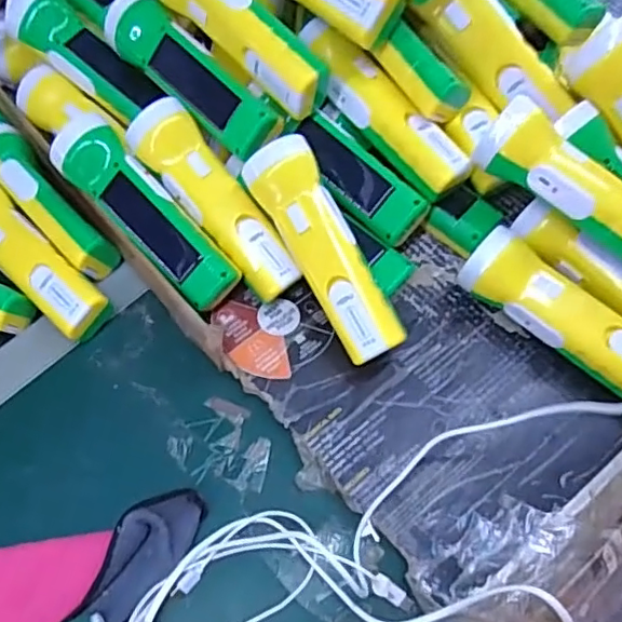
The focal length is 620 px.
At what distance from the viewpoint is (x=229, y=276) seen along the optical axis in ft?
1.49

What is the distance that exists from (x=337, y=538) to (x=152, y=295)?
0.24 meters

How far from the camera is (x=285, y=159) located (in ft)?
1.51

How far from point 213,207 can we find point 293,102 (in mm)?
96

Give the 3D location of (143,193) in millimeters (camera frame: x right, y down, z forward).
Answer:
(-127, -87, 468)

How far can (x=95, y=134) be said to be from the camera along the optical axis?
466mm

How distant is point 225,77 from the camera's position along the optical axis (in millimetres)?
485

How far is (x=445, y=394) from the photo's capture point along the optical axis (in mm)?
461

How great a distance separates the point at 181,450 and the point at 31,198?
245mm

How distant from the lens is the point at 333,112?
0.52 m

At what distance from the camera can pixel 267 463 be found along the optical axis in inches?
17.38

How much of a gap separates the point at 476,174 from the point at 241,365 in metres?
0.23

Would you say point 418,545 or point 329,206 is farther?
point 329,206

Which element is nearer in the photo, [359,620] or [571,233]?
[359,620]

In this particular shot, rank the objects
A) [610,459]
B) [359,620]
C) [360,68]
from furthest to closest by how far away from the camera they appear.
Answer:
[360,68] → [610,459] → [359,620]

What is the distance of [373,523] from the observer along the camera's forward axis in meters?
0.42

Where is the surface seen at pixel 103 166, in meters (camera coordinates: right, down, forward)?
(-0.156, -0.107, 0.467)

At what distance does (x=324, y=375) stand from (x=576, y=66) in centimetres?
28.8

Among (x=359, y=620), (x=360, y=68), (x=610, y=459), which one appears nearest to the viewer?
(x=359, y=620)

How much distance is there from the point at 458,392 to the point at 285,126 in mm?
240

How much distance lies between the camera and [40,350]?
49.0 centimetres

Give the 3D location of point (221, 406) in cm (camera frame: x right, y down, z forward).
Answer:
(-6.7, 7.2, 45.9)

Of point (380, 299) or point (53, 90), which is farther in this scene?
point (53, 90)
